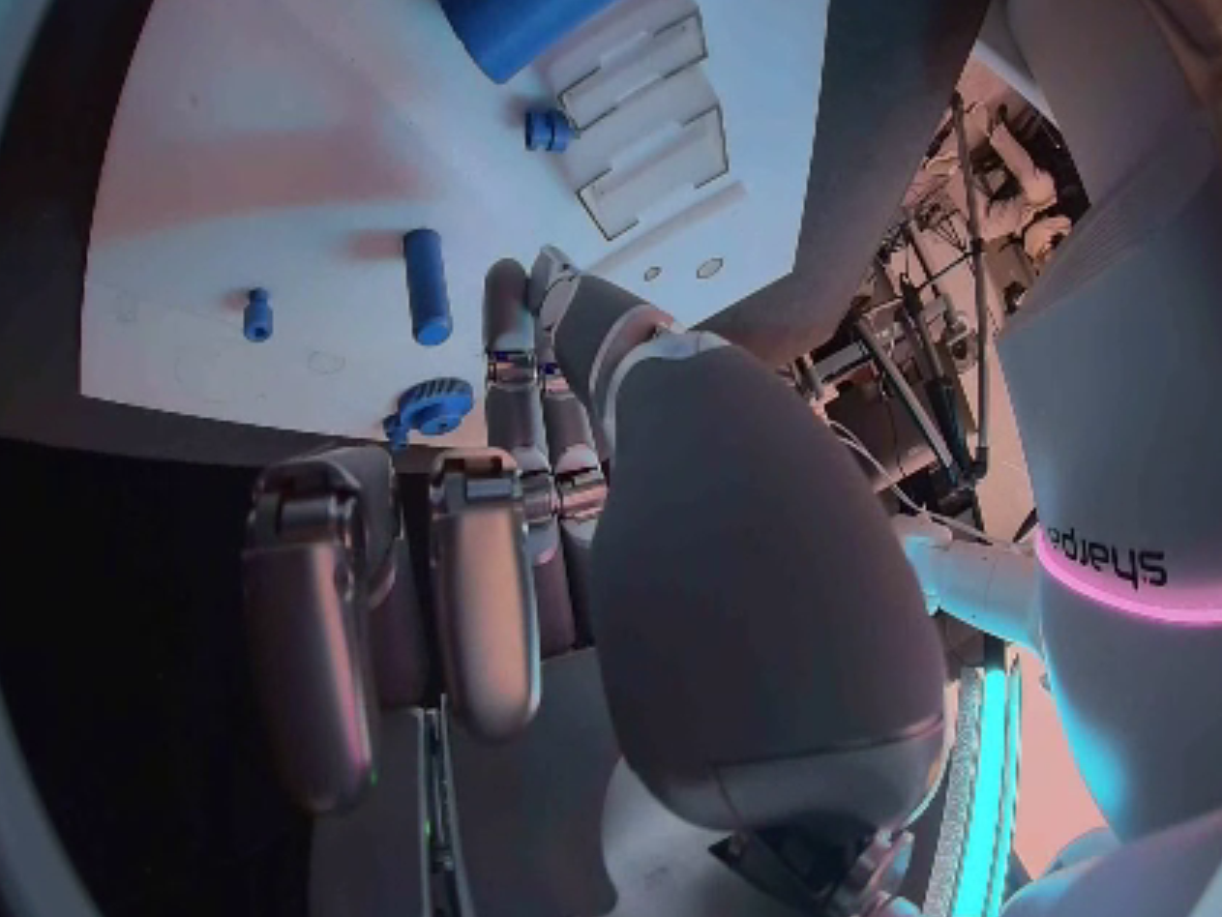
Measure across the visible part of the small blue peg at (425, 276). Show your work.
Real size ≈ 4.1 cm
Edges: (419, 229), (434, 347)
Size in the image = √((434 − 419)² + (347 − 229)²) = 119 px
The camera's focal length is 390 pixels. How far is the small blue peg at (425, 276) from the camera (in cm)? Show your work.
Distance = focal length × real size ÷ size in the image = 390 × 4.1 ÷ 119 = 13.4 cm
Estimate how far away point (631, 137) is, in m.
0.140
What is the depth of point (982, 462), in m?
0.570
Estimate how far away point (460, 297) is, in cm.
19.4
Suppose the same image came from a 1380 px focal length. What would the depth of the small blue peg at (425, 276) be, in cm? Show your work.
Distance = focal length × real size ÷ size in the image = 1380 × 4.1 ÷ 119 = 47.5 cm
